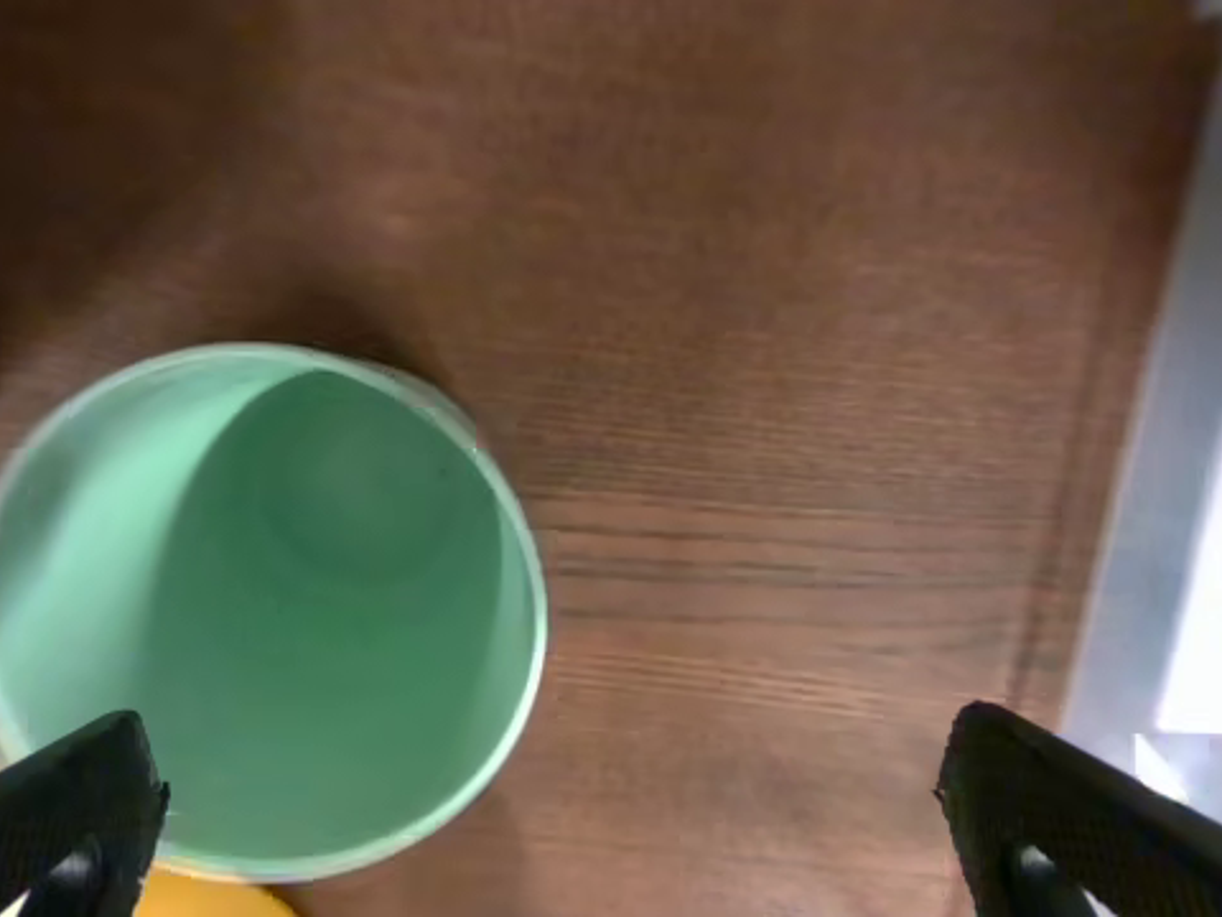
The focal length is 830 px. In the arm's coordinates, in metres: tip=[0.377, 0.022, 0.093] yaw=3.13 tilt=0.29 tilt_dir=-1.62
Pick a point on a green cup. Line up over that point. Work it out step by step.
Green cup: at (255, 564)
Spot straight below the gripper: (550, 678)
Offset right in the image ≈ -0.065 m
Offset up in the image ≈ -0.005 m (measured parallel to the ground, though from here the point appears above the landing spot)
Image right, in the arm's axes = (cos(yaw), sin(yaw)) = (cos(3.13), sin(3.13)) = (-1.000, 0.012)
Image up, in the arm's axes = (-sin(yaw), cos(yaw)) = (-0.012, -1.000)
Move = offset right * image right + offset up * image up = -0.065 * (-1.000, 0.012) + (-0.005) * (-0.012, -1.000) = (0.065, 0.004) m
Goal = tip + move = (0.377, 0.022) + (0.065, 0.004) = (0.442, 0.026) m
Distance to move = sqrt(0.065^2 + 0.004^2) = 0.065 m
Lined up before the move (within 0.02 m)? 0.065 >= 0.02, so no
